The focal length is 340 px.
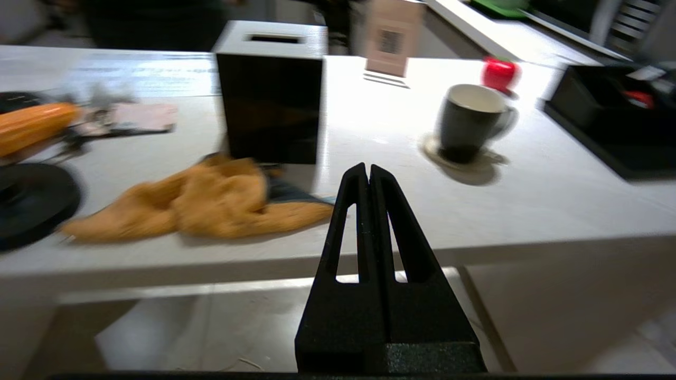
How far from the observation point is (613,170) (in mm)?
543

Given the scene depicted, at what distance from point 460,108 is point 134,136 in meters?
0.46

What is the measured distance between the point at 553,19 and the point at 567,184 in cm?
90.7

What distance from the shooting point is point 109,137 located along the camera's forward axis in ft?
1.58

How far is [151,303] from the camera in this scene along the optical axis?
121.3 centimetres

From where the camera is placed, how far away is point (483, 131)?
47.9 centimetres

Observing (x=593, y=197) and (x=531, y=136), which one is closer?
(x=593, y=197)

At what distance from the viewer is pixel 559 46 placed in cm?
100.3

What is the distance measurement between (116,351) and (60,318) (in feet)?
0.76

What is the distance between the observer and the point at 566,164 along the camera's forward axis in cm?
55.0

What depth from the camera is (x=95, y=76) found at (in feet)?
2.10

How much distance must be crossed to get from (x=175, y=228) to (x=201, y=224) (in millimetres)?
34

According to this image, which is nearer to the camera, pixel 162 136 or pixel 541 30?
pixel 162 136

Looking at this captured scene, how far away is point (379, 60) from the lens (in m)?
0.73

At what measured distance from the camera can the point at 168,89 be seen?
0.62m

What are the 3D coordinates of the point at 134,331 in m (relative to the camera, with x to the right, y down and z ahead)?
(-0.697, 0.466, 1.156)

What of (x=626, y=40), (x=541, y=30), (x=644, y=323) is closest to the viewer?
(x=644, y=323)

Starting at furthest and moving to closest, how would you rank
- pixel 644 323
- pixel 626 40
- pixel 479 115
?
1. pixel 626 40
2. pixel 644 323
3. pixel 479 115

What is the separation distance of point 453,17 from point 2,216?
1447 mm

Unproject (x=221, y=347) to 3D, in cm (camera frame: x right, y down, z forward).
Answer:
(-39.6, 51.2, 114.2)

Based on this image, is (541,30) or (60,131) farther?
(541,30)

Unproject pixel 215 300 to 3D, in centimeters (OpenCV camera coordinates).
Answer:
(-45.4, 38.6, 124.7)

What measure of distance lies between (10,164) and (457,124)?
0.55 meters
